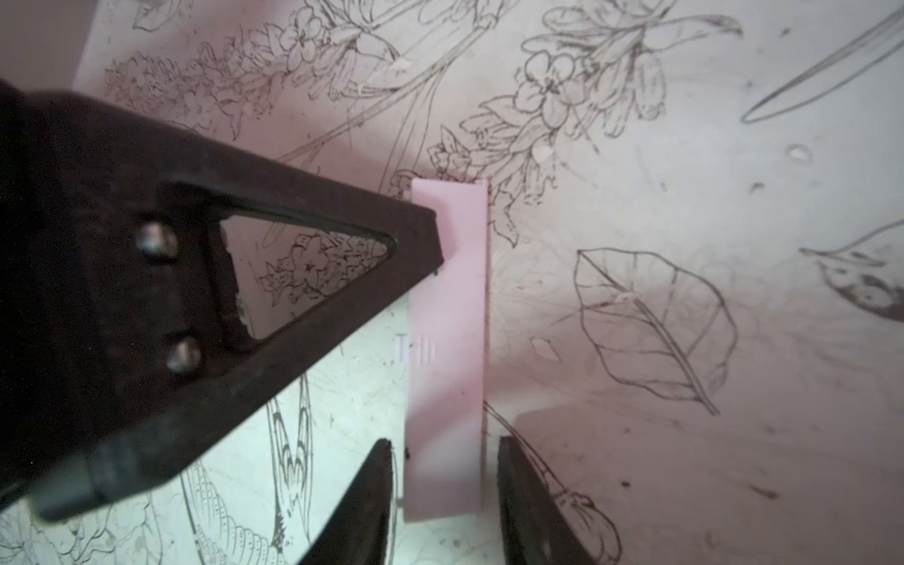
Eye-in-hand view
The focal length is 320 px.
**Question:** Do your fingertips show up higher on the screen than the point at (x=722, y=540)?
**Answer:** Yes.

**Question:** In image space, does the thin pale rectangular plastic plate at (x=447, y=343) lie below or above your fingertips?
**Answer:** Above.

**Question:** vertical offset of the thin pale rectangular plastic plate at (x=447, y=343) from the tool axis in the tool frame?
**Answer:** Up 2.7 centimetres.

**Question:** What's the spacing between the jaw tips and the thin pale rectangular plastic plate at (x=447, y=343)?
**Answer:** 3.2 centimetres.

